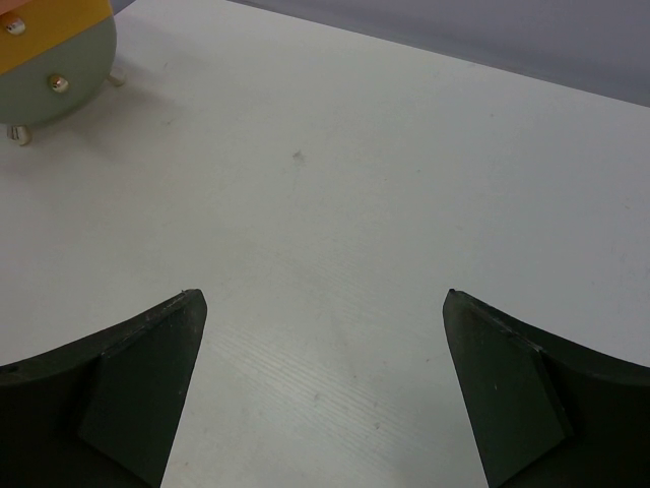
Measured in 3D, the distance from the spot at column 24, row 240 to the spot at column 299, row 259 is 0.31 metres.
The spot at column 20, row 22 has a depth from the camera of 0.44 metres.
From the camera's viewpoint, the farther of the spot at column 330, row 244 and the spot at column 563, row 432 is the spot at column 330, row 244.
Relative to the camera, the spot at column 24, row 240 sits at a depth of 0.44 metres.
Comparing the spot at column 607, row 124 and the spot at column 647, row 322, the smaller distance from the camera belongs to the spot at column 647, row 322.
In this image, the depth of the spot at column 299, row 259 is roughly 0.40 metres.
